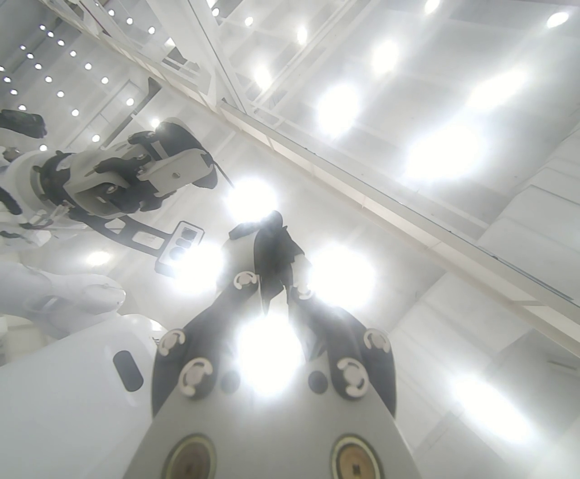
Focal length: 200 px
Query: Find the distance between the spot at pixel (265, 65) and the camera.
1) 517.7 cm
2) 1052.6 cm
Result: 1) 517.7 cm
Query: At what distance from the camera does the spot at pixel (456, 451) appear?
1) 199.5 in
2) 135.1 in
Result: 2) 135.1 in
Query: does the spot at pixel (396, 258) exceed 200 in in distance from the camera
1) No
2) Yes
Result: 1) No
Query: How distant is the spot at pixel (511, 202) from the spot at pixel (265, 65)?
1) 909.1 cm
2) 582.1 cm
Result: 2) 582.1 cm
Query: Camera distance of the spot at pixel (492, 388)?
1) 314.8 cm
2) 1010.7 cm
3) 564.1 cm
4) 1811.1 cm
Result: 1) 314.8 cm
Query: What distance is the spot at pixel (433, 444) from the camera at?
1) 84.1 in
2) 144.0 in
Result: 2) 144.0 in
